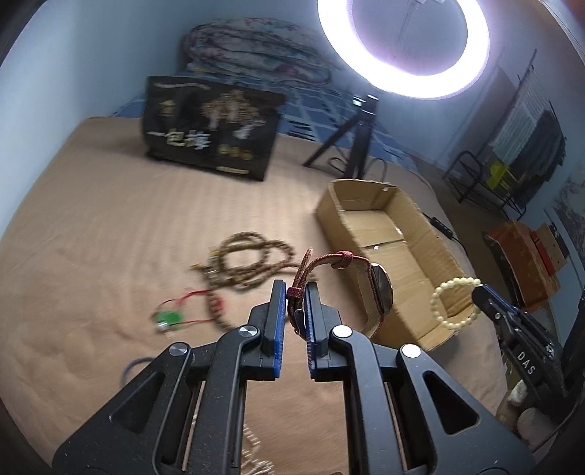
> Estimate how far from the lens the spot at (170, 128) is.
approx. 0.298 metres
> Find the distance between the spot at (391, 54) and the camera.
approx. 0.224 metres
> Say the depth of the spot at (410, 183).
approx. 0.562 metres
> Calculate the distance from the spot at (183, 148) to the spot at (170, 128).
approx. 0.042 metres
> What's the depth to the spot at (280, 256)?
approx. 0.287 metres
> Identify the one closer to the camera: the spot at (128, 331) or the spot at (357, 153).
the spot at (128, 331)
